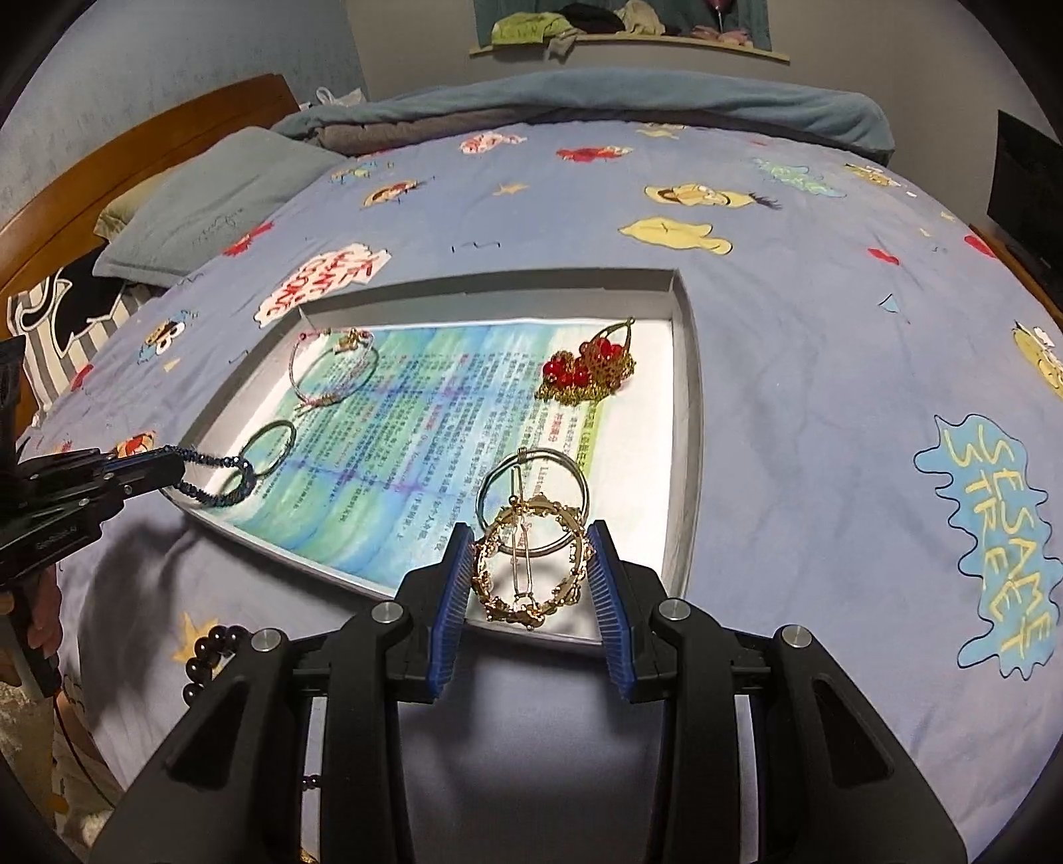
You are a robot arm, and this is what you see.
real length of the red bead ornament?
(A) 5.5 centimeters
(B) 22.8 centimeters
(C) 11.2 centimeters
(A)
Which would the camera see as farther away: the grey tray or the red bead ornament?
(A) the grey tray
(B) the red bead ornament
(B)
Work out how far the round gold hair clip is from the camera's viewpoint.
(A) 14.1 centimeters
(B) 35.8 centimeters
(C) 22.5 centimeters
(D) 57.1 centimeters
(A)
